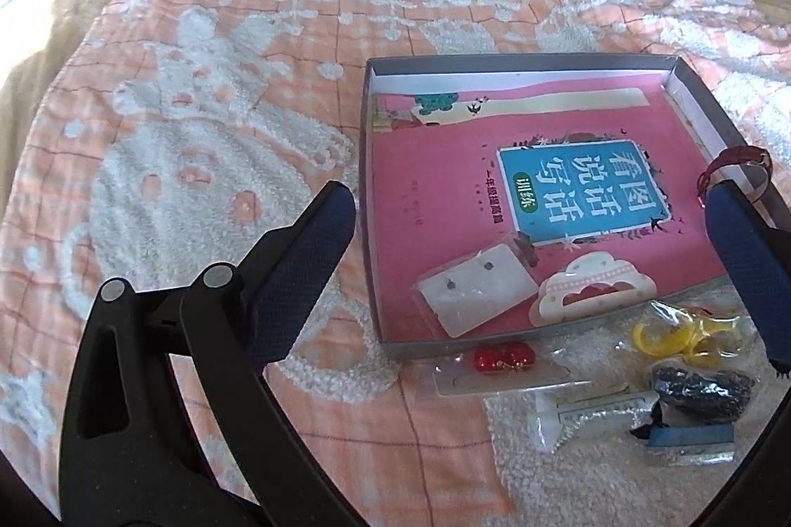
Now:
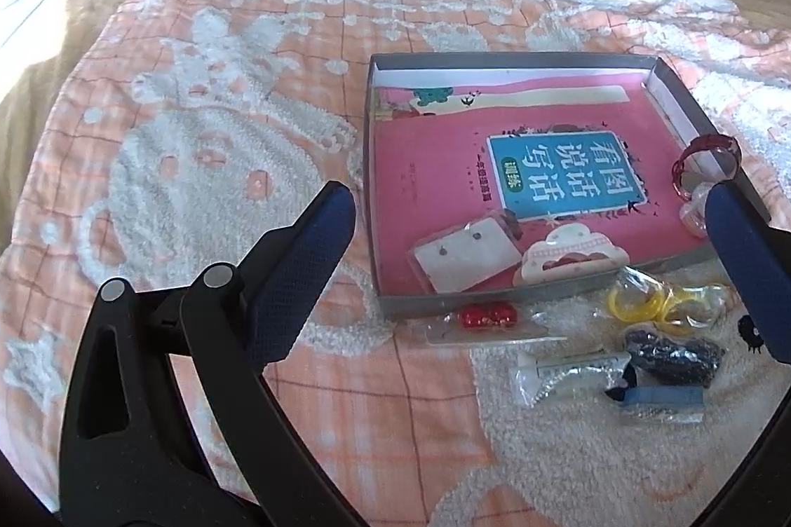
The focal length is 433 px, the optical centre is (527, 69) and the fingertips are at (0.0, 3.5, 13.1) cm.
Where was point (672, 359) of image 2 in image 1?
[702, 396]
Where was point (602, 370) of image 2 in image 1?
[628, 411]
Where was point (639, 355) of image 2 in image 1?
[667, 394]
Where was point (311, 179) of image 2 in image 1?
[302, 201]
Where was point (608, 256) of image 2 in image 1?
[633, 286]
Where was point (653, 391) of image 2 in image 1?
[682, 432]
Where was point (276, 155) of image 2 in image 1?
[265, 174]
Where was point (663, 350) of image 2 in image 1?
[692, 388]
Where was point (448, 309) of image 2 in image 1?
[458, 349]
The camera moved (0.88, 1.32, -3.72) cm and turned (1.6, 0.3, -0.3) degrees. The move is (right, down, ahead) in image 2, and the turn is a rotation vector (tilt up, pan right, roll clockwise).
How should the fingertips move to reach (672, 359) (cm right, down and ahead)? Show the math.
Match in image 1: (702, 396)
Lens distortion: too large to triangulate
Estimated depth ≈ 21.1 cm
Right of the camera ≈ 8.9 cm
Down from the camera ≈ 17.9 cm
Offset = (right, down, depth) - fingertips = (8.9, 17.9, 21.1) - (0.0, 3.5, 13.1) = (8.9, 14.4, 8.0) cm
Between the fingers? no
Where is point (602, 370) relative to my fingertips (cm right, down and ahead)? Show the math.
Match in image 1: (628, 411)
Lens distortion: too large to triangulate
Estimated depth ≈ 20.7 cm
Right of the camera ≈ 4.5 cm
Down from the camera ≈ 17.8 cm
Offset = (right, down, depth) - fingertips = (4.5, 17.8, 20.7) - (0.0, 3.5, 13.1) = (4.5, 14.3, 7.6) cm
Between the fingers? no
